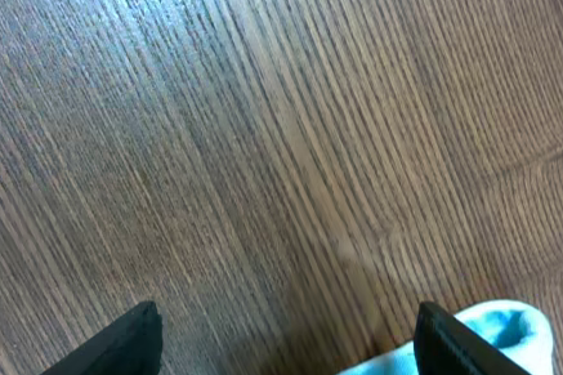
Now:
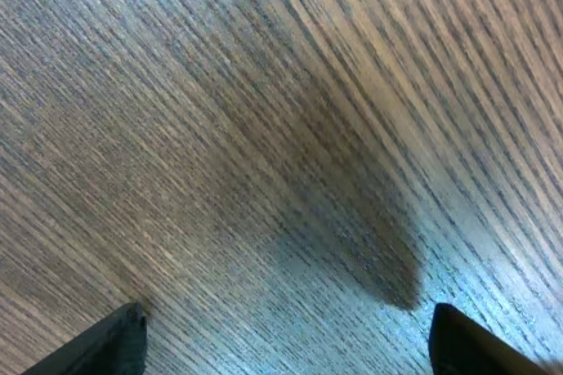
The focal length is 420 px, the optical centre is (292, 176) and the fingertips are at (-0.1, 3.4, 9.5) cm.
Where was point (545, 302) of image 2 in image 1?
[348, 225]
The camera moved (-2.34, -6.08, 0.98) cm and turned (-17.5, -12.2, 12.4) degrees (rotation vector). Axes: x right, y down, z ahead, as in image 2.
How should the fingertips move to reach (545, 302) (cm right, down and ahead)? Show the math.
Same point in image 1: (348, 225)
Lens distortion: small
Corrected for the turn = (348, 225) rotated by (17.5, 12.2, -12.4) degrees = (440, 71)
Parallax in y = 71 − 302 = -231 px
Pixels from centre = 71 − 176 = -105 px
Depth = (focal length × move down − pixels from centre × move ahead) ÷ parallax = (420 × (-6.08) − (-105) × 0.98) ÷ (-231) = (-2553.6 − (-102.9)) ÷ (-231) = -2450.7 ÷ (-231) = 10.6 cm
Right of the camera = (x − centre x) × depth ÷ focal length = (545 − 292) × 10.6 ÷ 420 = 6.4 cm
Down from the camera = (y − centre y) × depth ÷ focal length = (302 − 176) × 10.6 ÷ 420 = 3.2 cm
Offset = (right, down, depth) − fingertips = (6.4, 3.2, 10.6) − (-0.1, 3.4, 9.5) = (6.5, -0.2, 1.1) cm
If I closed now, would that point be between the fingertips? no
